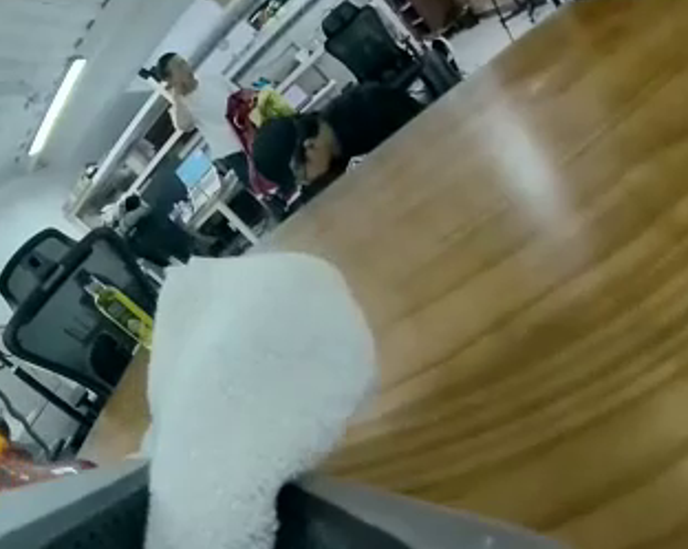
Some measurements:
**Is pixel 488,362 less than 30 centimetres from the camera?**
yes

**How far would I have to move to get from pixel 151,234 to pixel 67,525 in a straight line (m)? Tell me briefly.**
From pixel 151,234 to pixel 67,525 it is 2.520 metres.

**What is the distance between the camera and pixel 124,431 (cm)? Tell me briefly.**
Pixel 124,431 sits 34.9 centimetres from the camera.

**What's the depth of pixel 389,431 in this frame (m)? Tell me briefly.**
The distance between the lens and pixel 389,431 is 0.177 metres.

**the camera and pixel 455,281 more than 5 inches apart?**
yes

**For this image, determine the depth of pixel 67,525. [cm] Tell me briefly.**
The range from the camera to pixel 67,525 is 4.0 centimetres.

